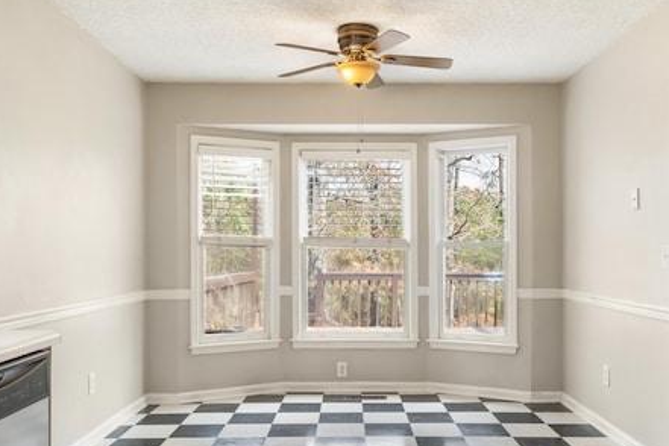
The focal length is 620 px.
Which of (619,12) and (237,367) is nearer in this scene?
(619,12)

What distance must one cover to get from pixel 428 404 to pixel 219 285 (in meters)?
1.90

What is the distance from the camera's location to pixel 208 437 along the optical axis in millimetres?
3824

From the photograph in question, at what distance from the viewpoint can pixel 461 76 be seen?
15.5 ft

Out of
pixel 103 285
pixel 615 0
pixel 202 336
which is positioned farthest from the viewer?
pixel 202 336

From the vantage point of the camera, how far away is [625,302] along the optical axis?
367cm

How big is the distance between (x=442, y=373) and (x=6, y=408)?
398 cm

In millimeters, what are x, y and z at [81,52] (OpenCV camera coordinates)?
(-1494, -1003, 3795)

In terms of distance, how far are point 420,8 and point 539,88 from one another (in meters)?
1.82

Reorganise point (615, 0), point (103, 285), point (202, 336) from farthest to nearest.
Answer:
point (202, 336) → point (103, 285) → point (615, 0)

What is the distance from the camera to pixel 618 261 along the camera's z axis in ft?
12.5

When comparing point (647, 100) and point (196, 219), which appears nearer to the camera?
point (647, 100)

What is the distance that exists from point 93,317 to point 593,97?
140 inches

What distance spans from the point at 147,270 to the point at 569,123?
134 inches

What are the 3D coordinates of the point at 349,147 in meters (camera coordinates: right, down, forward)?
(0.13, -0.62, 5.26)

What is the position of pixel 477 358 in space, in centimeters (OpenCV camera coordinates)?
(116, 111, 497)

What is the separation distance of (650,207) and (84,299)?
3.28m

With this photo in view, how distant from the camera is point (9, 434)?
64.5 inches

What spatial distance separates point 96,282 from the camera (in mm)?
3876

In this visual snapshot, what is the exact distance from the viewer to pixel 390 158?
5.25 meters

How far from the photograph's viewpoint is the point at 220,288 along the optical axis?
5.04 m

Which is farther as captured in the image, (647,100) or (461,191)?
(461,191)

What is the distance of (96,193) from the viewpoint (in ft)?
12.9
